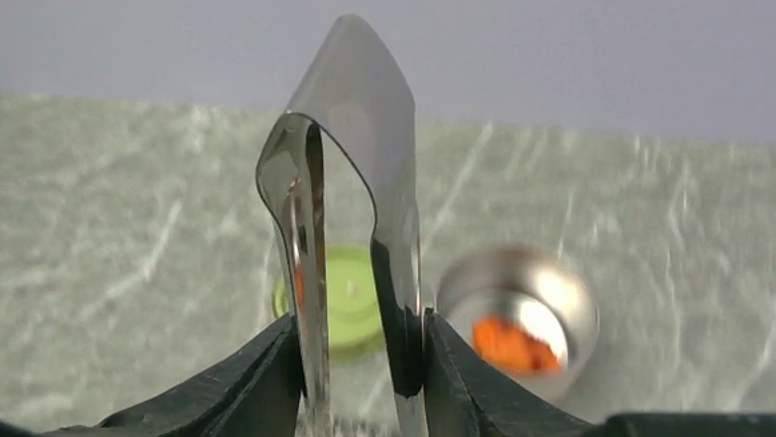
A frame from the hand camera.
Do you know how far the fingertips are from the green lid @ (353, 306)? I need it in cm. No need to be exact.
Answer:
29 cm
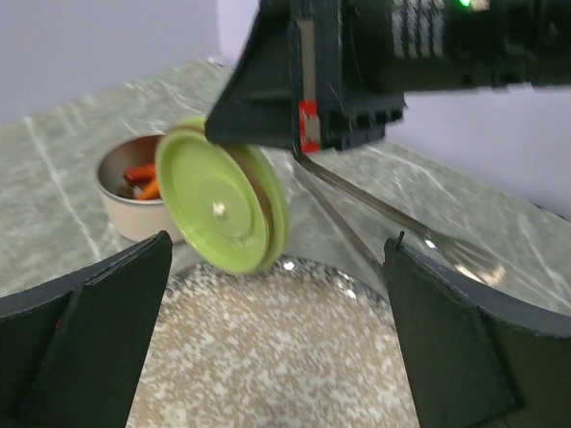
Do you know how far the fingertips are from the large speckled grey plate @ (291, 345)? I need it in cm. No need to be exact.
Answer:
19 cm
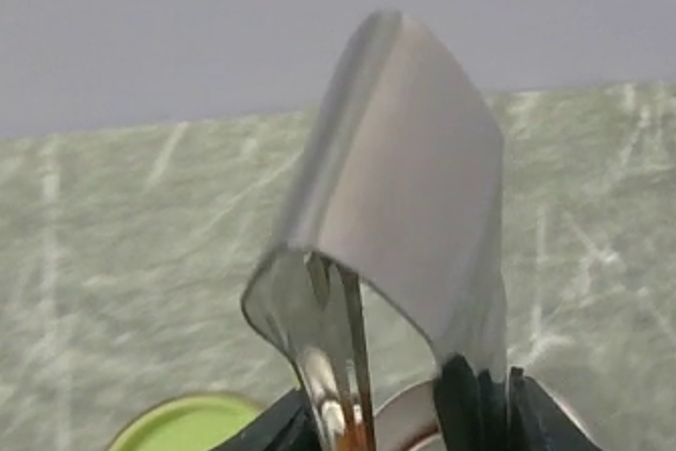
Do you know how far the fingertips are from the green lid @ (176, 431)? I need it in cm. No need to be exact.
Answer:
31 cm
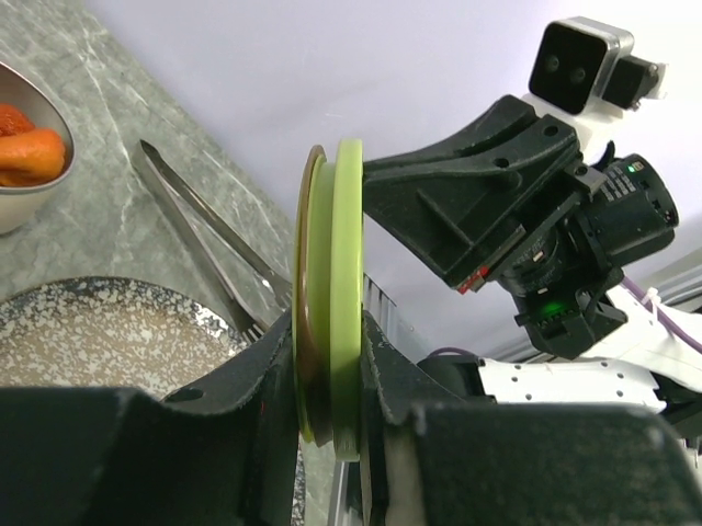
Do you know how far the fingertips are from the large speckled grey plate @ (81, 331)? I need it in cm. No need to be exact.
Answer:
24 cm
